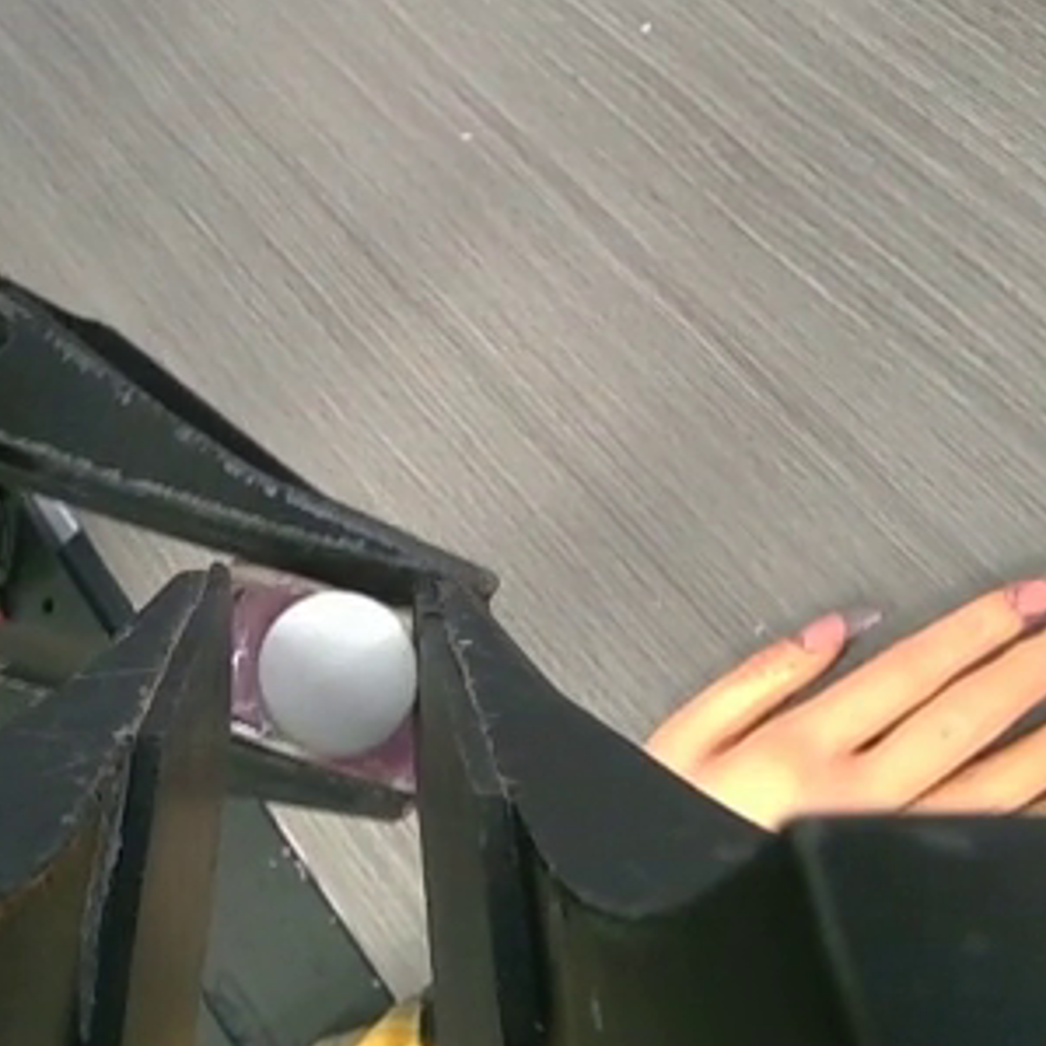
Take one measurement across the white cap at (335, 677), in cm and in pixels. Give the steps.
True span ≈ 1.7 cm
Edge pixels: (335, 592), (335, 753)
Span in the image = 753 - 592 = 161 px
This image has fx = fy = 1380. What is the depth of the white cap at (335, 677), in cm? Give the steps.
Distance from the camera = focal length · true span / span in the image = 1380 · 1.7 / 161 = 14.6 cm
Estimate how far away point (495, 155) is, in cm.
49.2
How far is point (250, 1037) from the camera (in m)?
0.476
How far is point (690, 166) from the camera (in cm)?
45.7
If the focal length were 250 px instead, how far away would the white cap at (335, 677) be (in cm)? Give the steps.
Distance from the camera = focal length · true span / span in the image = 250 · 1.7 / 161 = 2.6 cm
